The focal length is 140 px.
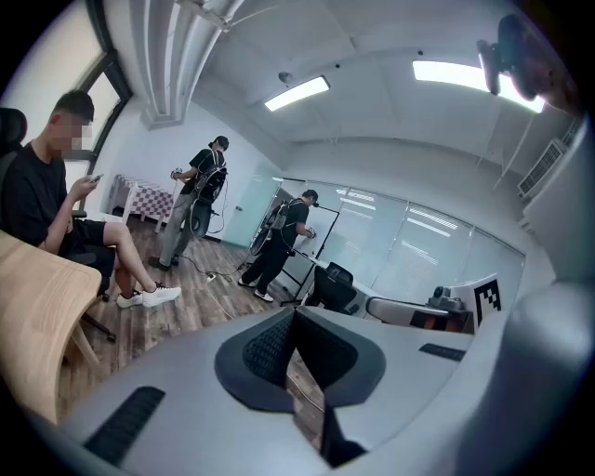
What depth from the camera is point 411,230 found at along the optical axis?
1.706m

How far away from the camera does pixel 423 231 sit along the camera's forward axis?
159.4 cm

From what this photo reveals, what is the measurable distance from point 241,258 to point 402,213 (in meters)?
3.200

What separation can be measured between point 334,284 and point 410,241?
55.84 inches

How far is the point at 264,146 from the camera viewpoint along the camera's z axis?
3095mm

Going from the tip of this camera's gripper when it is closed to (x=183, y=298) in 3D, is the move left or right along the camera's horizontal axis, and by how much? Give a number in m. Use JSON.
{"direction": "left", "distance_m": 1.116}

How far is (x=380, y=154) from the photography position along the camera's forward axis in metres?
2.181

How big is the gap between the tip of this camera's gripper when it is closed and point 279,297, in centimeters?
237.0

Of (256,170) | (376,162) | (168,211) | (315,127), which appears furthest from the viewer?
(256,170)

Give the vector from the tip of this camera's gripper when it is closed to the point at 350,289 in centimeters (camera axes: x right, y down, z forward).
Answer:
(51.5, 40.8, 108.9)

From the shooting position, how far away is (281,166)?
142.00 inches

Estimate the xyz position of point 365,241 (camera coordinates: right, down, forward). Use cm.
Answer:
(115.9, 2.8, 209.2)

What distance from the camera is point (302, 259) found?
7.766 feet

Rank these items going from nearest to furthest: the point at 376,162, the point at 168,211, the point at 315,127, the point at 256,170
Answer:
the point at 168,211 < the point at 376,162 < the point at 315,127 < the point at 256,170

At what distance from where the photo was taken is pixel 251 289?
6.761 ft

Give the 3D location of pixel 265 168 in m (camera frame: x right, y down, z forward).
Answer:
(-0.707, -1.817, 3.341)

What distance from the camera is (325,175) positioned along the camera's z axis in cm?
286.6

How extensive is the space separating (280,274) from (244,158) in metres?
2.742

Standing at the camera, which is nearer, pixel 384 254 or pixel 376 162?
pixel 384 254

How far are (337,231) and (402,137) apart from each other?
2.119 m

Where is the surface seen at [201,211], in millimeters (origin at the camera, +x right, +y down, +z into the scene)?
(-1095, -336, 1491)

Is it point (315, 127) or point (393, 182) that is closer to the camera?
point (393, 182)

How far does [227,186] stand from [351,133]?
2897mm

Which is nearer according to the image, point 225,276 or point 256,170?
point 225,276

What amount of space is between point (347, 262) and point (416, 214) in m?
1.328

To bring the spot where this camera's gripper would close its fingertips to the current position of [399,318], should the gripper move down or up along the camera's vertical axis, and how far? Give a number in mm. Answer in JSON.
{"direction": "down", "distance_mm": 29}

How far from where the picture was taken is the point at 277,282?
9.248 ft
